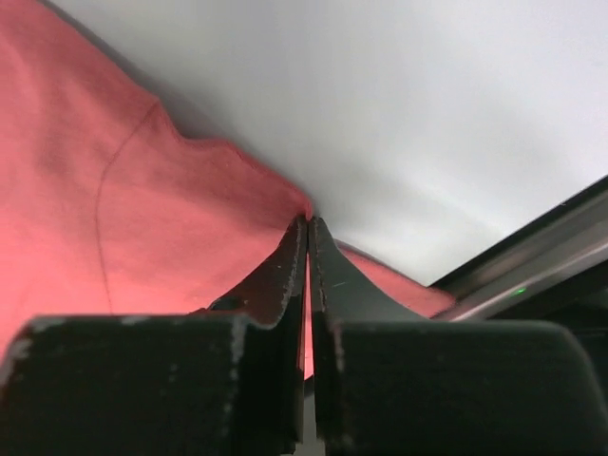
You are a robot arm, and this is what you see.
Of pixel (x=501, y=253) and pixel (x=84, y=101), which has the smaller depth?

Pixel (x=84, y=101).

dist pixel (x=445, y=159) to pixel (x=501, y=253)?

Around 0.061 metres.

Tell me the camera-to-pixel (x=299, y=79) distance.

Around 0.127 metres.

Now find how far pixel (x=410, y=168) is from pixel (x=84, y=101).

Around 0.132 metres.

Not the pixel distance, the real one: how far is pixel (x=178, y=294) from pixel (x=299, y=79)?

Around 0.132 metres.

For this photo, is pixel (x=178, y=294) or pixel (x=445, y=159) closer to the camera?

Pixel (x=445, y=159).

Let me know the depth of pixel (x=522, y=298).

Around 0.171 metres.

